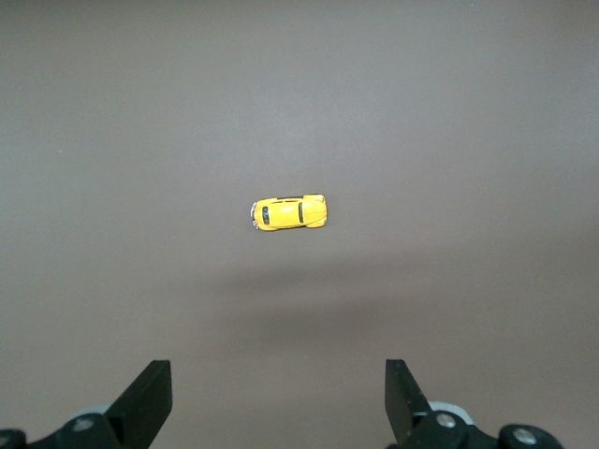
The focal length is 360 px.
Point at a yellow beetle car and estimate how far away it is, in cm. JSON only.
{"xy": [273, 214], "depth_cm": 51.5}
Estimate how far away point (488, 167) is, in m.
0.535
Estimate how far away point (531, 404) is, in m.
0.575
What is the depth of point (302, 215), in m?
0.519
